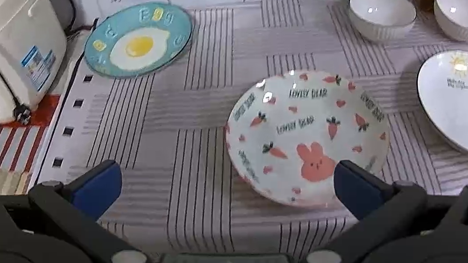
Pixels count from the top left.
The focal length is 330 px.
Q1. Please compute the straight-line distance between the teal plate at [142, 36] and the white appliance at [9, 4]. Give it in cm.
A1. 25.7 cm

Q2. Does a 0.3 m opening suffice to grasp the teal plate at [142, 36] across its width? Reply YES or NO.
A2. YES

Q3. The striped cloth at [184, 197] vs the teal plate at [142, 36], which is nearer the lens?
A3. the striped cloth

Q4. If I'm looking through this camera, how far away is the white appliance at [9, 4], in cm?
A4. 41.4 cm

